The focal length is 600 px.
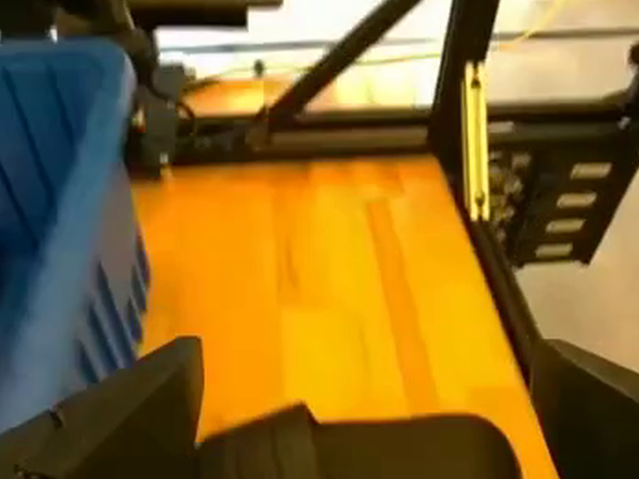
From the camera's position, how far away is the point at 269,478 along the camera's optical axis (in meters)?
0.348

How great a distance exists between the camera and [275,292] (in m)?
0.552

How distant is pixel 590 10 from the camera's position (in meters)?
3.233

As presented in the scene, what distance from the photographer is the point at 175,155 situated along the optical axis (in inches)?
26.63

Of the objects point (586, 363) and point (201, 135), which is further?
point (201, 135)

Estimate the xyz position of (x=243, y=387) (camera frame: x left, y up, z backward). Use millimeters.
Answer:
(62, -120, -475)

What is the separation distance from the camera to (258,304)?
21.18 inches

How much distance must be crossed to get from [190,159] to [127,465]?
63.3 centimetres

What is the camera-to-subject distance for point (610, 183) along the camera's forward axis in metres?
0.759

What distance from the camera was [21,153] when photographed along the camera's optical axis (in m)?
0.482

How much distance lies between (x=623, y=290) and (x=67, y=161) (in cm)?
184.9

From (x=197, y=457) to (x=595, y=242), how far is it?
0.656 m

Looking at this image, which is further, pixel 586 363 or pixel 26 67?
pixel 26 67

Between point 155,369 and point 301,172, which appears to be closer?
point 155,369

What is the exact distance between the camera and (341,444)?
0.404 meters

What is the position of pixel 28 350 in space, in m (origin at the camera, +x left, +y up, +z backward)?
(0.123, -0.047, -0.245)

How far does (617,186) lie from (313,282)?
1.460ft
